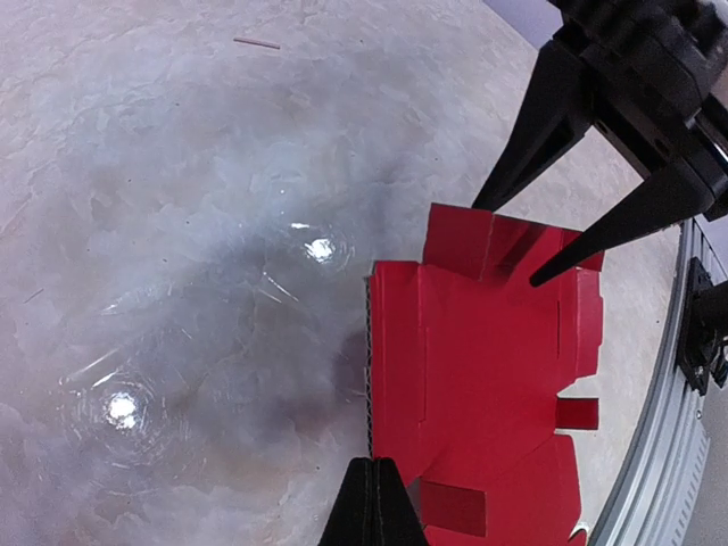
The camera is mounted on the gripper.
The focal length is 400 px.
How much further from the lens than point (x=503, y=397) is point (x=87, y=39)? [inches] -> 1.5 in.
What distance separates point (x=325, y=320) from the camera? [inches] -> 7.8 in.
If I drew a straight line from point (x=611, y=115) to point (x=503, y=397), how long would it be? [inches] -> 5.0 in.
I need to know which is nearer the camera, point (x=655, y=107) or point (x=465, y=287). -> Point (x=655, y=107).
